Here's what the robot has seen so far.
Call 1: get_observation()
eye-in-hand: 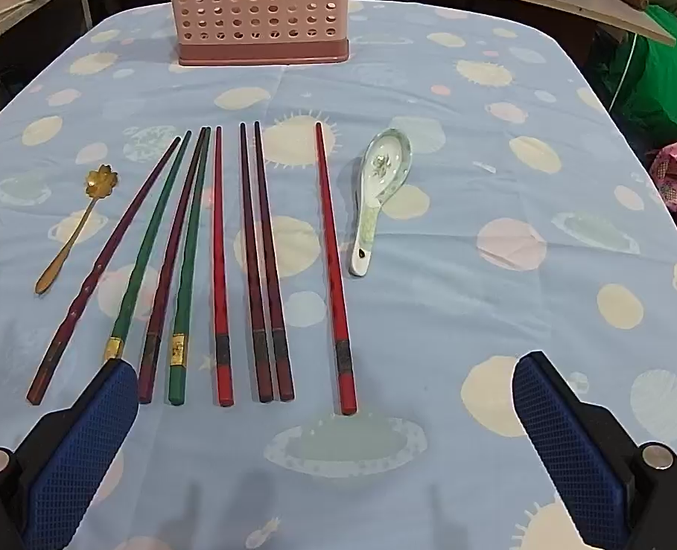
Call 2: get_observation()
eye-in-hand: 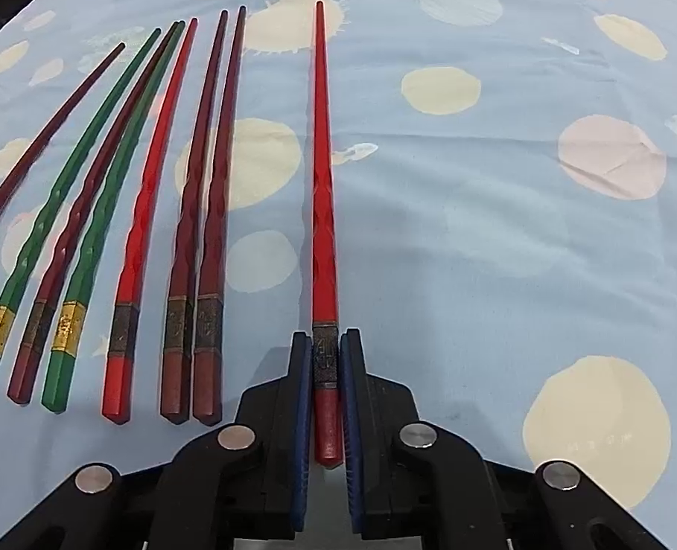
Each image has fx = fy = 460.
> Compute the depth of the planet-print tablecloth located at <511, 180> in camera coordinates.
158 mm
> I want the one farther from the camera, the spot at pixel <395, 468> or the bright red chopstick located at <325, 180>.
the bright red chopstick located at <325, 180>
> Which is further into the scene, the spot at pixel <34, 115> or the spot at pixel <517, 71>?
the spot at pixel <34, 115>
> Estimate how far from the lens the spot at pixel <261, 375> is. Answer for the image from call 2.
133 mm
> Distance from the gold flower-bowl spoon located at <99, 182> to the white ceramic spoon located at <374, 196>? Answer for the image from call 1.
212 mm
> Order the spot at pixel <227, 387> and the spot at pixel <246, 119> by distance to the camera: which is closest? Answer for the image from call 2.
the spot at pixel <227, 387>
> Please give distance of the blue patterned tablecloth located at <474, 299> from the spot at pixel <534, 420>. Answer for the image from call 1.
172 mm
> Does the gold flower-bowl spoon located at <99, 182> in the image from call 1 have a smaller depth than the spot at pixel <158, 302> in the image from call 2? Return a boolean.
false
